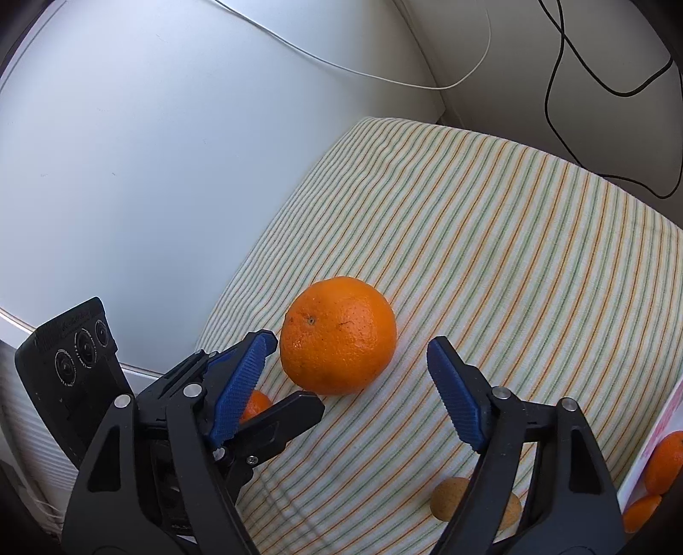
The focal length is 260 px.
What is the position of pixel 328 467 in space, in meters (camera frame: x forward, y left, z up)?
(0.134, 0.010, -0.127)

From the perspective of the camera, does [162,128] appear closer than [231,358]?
No

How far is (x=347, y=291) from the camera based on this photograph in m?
0.135

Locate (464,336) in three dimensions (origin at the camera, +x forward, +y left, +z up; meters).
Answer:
(0.131, -0.067, -0.037)

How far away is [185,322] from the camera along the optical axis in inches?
10.68

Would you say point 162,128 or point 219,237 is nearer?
point 162,128

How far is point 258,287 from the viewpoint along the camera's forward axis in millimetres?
243

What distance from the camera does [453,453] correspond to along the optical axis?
0.105m

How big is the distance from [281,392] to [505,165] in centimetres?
23.7

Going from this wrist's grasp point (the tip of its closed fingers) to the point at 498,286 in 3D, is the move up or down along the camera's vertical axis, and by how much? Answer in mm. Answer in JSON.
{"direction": "up", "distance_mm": 27}

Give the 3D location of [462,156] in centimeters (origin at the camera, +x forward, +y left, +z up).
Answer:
(17.8, -9.5, 8.9)

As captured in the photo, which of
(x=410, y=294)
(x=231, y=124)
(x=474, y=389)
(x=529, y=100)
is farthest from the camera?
(x=529, y=100)

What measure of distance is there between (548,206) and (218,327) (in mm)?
312

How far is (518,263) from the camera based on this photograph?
5.04 inches

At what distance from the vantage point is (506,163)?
0.506ft

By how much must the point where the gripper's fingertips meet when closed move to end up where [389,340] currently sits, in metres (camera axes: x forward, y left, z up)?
(0.005, -0.024, -0.001)

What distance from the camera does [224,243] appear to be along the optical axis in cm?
26.7

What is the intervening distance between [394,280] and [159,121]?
24.3cm

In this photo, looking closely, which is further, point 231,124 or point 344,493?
point 231,124

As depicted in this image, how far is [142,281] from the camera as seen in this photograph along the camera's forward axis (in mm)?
218

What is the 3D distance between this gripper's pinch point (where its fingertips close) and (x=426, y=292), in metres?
0.060

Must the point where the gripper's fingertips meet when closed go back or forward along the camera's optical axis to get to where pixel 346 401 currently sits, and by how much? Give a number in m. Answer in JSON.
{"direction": "forward", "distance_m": 0.022}

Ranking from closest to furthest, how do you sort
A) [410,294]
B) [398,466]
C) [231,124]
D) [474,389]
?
[474,389] → [398,466] → [410,294] → [231,124]

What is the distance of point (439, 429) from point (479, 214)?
0.134 meters

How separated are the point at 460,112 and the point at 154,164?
445 millimetres

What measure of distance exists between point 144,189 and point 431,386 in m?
0.278

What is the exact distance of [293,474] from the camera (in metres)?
0.142
